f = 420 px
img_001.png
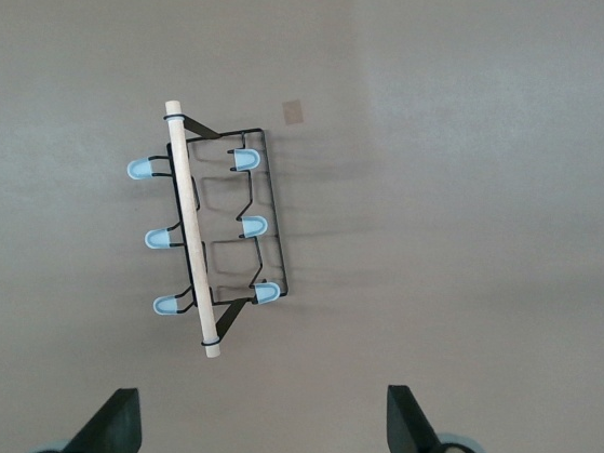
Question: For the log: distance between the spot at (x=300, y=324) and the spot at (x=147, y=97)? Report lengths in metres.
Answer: About 0.372 meters.

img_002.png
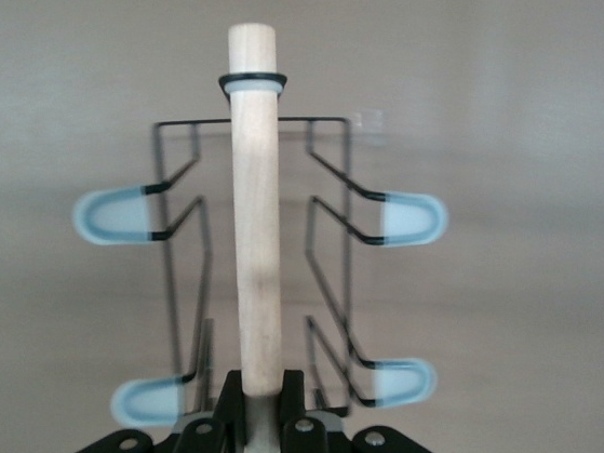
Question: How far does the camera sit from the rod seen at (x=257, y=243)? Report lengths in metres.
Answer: About 0.121 meters.

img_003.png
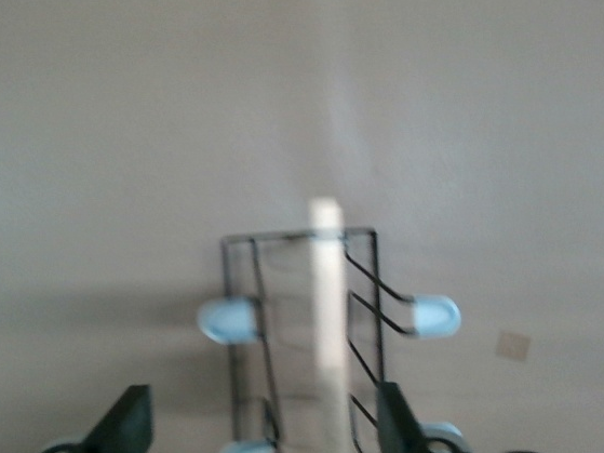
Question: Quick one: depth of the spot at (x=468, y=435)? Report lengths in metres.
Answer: About 0.371 meters.

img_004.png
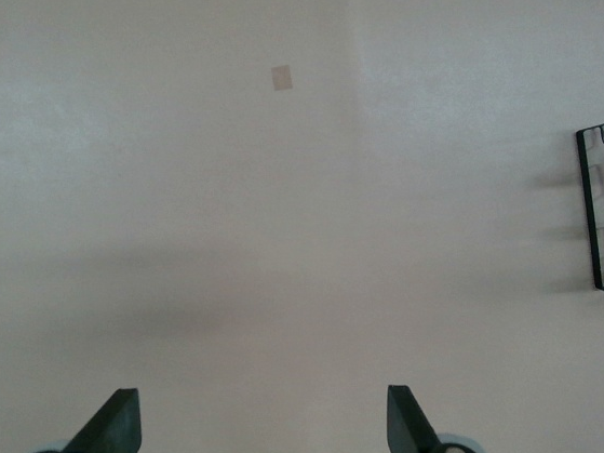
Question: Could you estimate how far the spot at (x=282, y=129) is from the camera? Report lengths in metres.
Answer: About 0.556 meters.

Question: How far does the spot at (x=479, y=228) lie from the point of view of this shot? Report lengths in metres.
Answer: About 0.581 meters.

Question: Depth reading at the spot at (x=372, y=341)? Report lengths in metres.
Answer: About 0.599 meters.

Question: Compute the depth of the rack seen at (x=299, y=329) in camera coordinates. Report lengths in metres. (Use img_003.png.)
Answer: About 0.362 meters.

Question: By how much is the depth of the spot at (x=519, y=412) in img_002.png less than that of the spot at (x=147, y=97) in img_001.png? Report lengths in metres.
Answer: 0.167 meters.

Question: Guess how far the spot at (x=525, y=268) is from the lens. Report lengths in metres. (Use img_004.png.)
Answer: About 0.590 meters.

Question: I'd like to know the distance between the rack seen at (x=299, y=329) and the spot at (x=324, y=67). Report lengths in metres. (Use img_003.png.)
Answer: About 0.229 meters.

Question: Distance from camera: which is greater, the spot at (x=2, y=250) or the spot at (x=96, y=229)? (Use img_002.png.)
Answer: The spot at (x=2, y=250).

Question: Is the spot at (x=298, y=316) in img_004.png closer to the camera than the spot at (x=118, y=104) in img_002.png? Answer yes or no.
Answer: No.

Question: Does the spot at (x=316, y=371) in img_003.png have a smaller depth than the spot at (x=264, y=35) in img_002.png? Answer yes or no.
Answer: No.

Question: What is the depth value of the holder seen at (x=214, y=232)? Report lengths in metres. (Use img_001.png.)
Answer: About 0.574 meters.

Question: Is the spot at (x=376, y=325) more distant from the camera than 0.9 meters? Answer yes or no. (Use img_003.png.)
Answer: No.

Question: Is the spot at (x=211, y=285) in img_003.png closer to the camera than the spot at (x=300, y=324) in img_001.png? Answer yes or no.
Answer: Yes.

